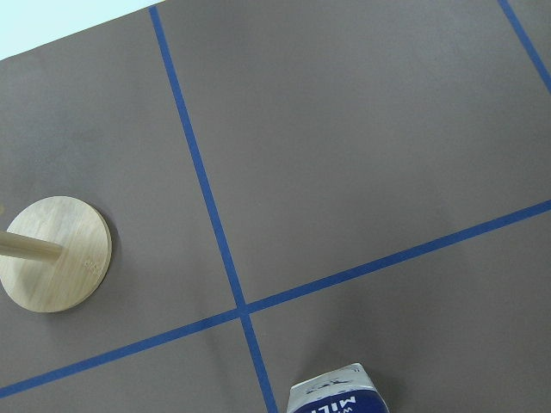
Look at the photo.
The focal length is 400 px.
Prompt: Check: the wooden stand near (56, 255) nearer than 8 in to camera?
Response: No.

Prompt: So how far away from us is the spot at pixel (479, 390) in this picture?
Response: Close to 15.0 in.

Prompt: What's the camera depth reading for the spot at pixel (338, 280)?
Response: It's roughly 16.4 in from the lens.

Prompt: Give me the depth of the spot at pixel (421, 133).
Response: Roughly 17.4 in from the viewpoint.

